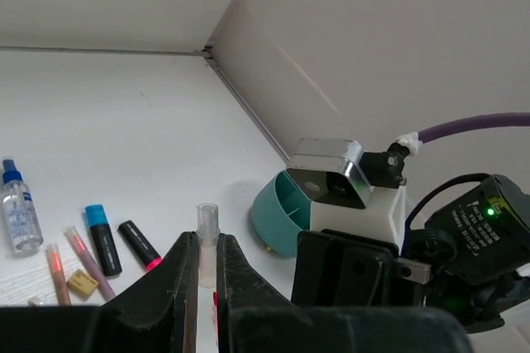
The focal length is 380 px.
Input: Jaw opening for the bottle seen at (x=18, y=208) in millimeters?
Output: Close to 37 millimetres.
